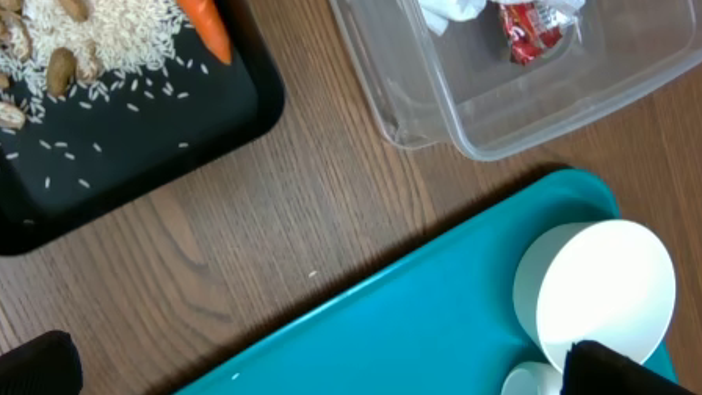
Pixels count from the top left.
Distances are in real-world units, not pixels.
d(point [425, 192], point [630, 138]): 18.6 cm
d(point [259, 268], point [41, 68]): 17.8 cm
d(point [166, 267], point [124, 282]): 2.7 cm
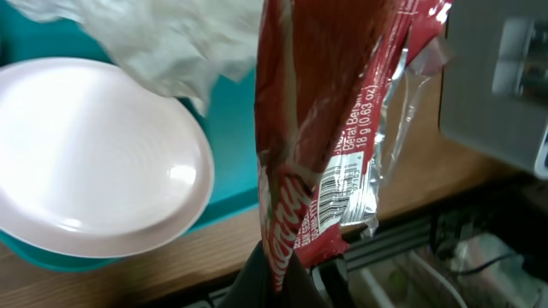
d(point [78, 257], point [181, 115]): 18.0 cm
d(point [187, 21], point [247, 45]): 4.2 cm
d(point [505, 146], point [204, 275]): 34.8 cm
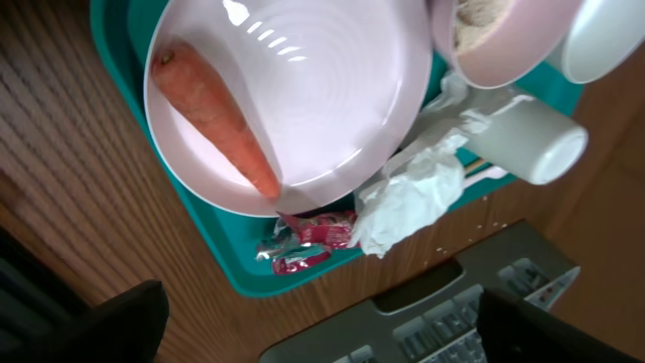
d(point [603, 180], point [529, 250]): 20.7 cm
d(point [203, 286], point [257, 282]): 5.0 cm
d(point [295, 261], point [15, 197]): 20.9 cm
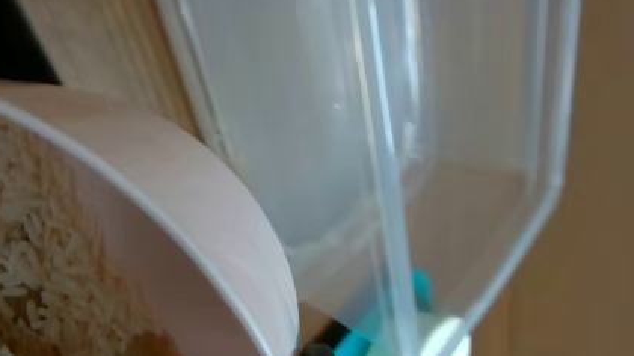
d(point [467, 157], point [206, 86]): 21.0 cm
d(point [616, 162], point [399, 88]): 29.7 cm
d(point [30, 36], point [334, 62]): 16.9 cm
